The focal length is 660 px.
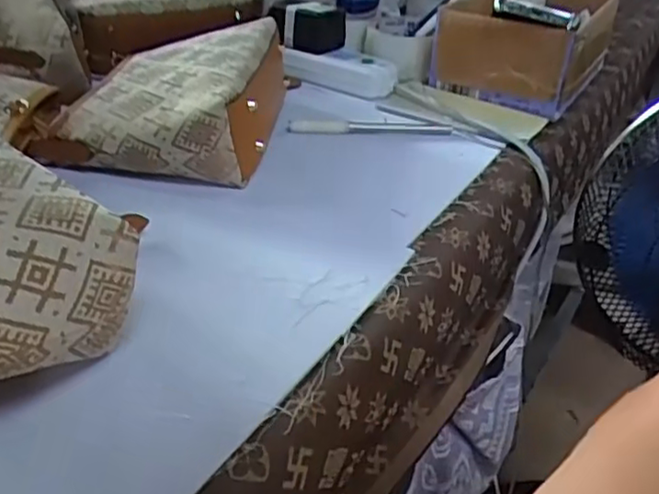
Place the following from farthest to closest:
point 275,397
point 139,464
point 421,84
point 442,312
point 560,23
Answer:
point 421,84 > point 560,23 > point 442,312 > point 275,397 > point 139,464

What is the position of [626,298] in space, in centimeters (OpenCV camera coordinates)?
(28.1, 4.9, 62.5)

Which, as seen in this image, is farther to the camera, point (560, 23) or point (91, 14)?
point (91, 14)

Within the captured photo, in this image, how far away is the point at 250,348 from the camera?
36.1 centimetres

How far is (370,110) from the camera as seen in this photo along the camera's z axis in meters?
0.67

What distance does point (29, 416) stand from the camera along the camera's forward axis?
325mm

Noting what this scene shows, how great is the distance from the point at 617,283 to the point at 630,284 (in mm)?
12

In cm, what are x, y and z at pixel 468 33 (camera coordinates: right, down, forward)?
(12.9, -19.9, 61.8)

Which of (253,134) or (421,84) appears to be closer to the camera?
(253,134)

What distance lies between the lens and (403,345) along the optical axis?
397 mm

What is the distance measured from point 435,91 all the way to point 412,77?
2.8 centimetres

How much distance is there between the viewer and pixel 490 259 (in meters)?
0.50

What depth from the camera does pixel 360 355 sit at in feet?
1.20

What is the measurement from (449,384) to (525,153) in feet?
0.72

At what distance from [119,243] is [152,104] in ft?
0.72

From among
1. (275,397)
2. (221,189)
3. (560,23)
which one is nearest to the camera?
(275,397)

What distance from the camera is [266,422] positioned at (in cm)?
32.1

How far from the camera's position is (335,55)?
27.39 inches

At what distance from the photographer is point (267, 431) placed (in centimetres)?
31.7

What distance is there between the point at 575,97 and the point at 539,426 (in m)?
0.75

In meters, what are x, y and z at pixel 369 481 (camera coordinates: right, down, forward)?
(0.025, 0.151, 0.426)

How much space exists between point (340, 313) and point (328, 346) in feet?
0.09

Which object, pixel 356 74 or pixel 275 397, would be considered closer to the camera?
pixel 275 397
